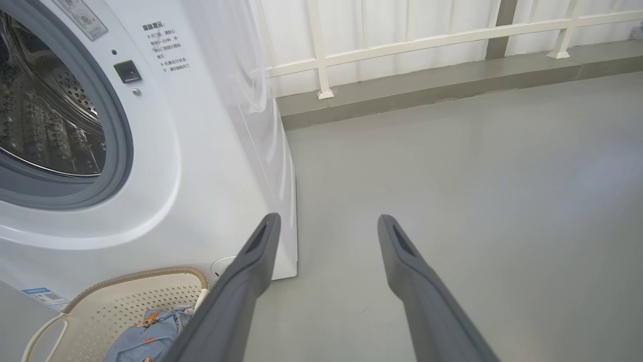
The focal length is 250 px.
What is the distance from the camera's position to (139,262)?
43.4 cm

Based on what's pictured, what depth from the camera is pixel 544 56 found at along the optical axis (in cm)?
102.7

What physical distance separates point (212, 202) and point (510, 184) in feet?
2.240

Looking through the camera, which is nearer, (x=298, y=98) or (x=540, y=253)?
(x=540, y=253)

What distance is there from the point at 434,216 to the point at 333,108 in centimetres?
61.2

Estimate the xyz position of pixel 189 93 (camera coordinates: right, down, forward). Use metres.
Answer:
(-0.139, -0.092, 0.264)

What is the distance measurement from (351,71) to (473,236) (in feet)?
2.883

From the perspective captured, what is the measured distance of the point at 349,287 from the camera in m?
0.489

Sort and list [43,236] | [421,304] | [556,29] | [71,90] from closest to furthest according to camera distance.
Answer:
1. [421,304]
2. [43,236]
3. [71,90]
4. [556,29]

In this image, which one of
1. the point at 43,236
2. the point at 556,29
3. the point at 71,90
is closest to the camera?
the point at 43,236

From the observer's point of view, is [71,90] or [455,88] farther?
[455,88]

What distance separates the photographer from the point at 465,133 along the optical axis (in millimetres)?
826

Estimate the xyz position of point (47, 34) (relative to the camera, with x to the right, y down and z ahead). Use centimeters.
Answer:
(-26.9, -14.3, 22.9)

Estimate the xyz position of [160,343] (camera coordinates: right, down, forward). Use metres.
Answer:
(-0.253, 0.261, 0.386)

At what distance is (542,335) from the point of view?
14.51 inches

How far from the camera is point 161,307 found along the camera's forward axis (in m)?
0.488

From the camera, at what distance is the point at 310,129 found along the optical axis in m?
1.046

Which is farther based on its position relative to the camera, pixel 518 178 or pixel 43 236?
pixel 518 178

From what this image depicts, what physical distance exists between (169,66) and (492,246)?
24.18 inches

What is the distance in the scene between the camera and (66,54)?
0.790ft

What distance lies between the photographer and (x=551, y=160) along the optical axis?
2.144 feet

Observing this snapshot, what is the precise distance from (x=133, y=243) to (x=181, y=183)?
6.52 inches

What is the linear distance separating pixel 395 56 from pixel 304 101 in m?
0.458
